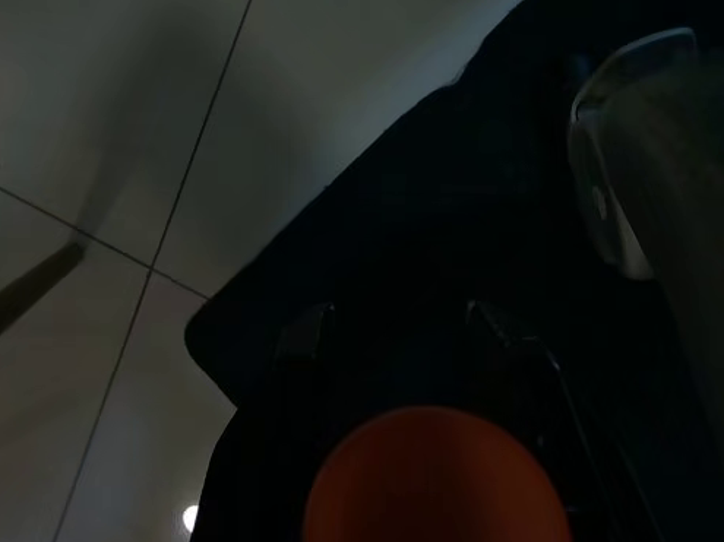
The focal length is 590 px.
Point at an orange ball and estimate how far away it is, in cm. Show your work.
Position in the image: (432, 510)
Edges: (307, 506), (562, 506)
Size in pixels = 562 - 307 = 255 px
Actual size ≈ 2.8 cm
Depth = focal length * actual size / size in pixels = 590 * 2.8 / 255 = 6.5 cm
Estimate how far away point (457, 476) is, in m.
0.066
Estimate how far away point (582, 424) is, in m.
0.077
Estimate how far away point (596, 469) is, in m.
0.072
